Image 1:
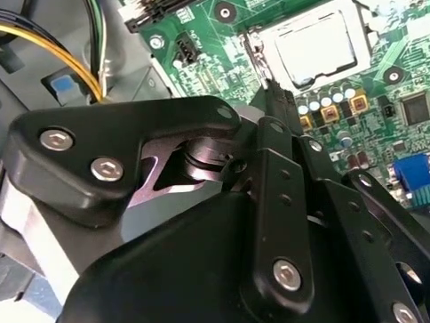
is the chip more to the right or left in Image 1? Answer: right
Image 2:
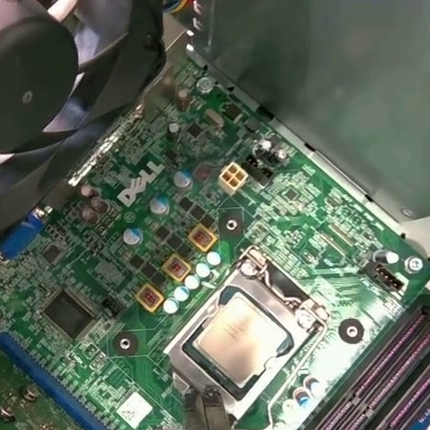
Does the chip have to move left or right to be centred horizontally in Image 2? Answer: right
